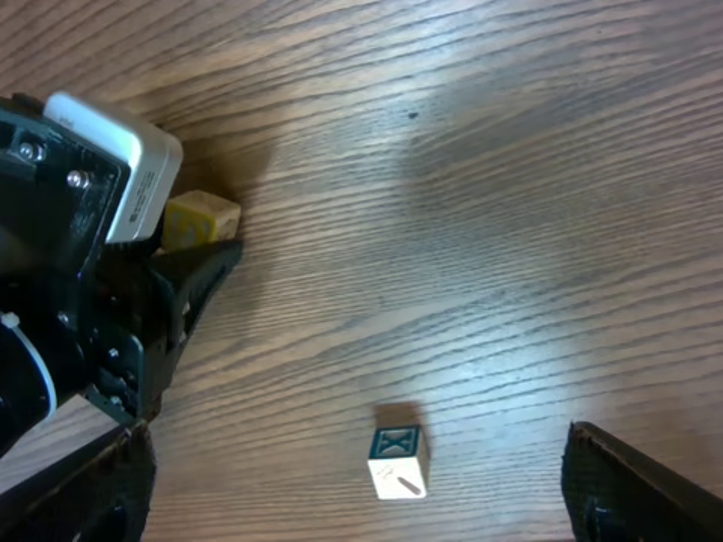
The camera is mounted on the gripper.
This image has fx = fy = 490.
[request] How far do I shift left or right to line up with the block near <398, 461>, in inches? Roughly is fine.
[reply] Estimate: 1 in to the right.
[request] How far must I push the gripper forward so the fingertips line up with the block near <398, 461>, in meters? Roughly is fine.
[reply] Estimated 0.14 m.
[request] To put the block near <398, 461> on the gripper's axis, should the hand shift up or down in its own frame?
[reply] Move down.
